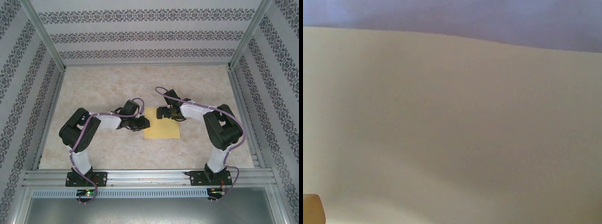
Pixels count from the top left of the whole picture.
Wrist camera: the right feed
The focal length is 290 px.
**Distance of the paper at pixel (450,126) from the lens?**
about 3.9 in

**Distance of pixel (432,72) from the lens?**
about 3.8 in

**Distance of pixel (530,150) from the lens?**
about 3.7 in

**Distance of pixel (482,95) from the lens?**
about 3.7 in

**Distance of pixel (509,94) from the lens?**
about 3.7 in

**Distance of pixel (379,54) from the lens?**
about 3.9 in

